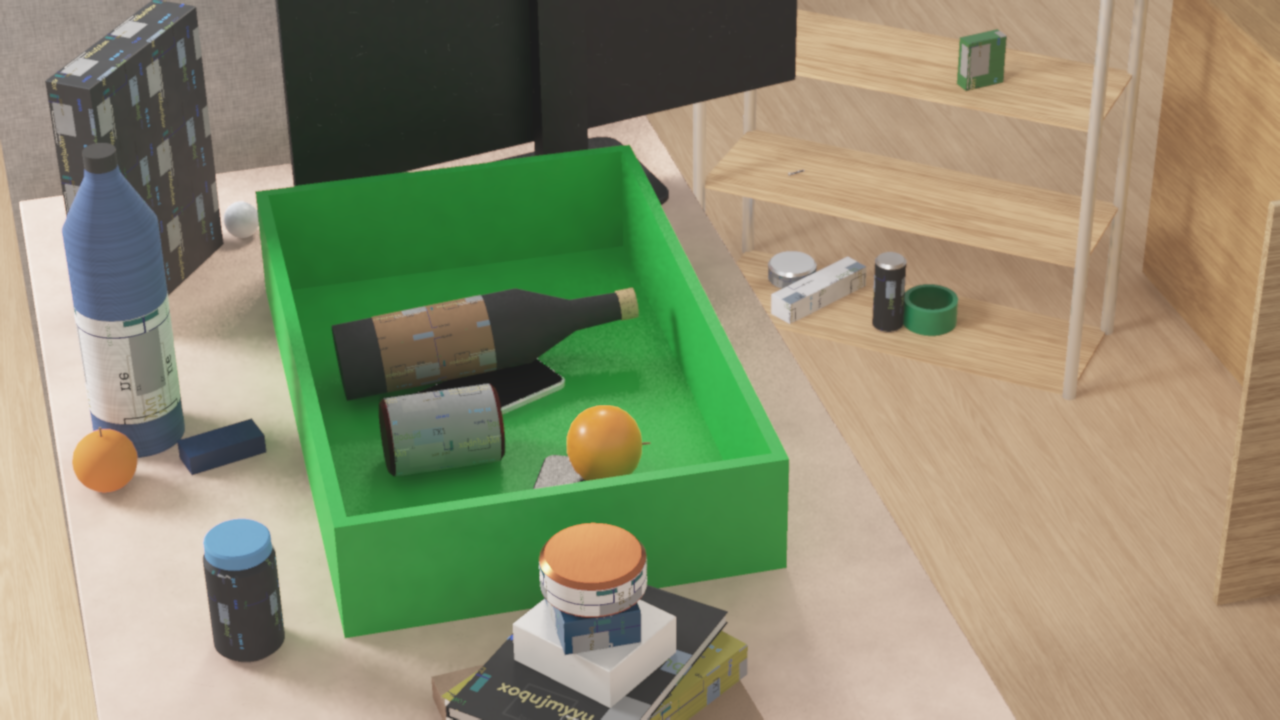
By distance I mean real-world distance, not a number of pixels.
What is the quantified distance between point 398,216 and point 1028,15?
9.763 ft

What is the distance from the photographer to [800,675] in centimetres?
214.5

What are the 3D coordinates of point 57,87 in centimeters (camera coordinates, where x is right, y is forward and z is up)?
(-56.9, 246.7, 26.6)

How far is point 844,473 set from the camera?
7.845 feet

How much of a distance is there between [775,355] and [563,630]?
0.645m

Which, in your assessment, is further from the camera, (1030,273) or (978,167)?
(978,167)

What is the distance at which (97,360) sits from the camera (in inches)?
93.27

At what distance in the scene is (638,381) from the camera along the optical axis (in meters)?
2.522

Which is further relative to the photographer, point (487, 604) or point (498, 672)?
point (487, 604)

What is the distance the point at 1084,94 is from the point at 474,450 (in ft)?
6.236

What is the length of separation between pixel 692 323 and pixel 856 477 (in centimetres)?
22.4

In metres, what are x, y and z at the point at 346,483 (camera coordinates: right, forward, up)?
(-0.277, 2.381, -0.117)

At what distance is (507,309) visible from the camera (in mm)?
2480

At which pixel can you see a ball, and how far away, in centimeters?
(241, 219), 274.9 centimeters

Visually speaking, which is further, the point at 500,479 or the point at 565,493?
the point at 500,479

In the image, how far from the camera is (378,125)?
2.702 metres

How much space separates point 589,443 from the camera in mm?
2316

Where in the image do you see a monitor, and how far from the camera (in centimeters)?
[507, 74], 274.3 centimeters

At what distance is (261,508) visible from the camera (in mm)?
2354
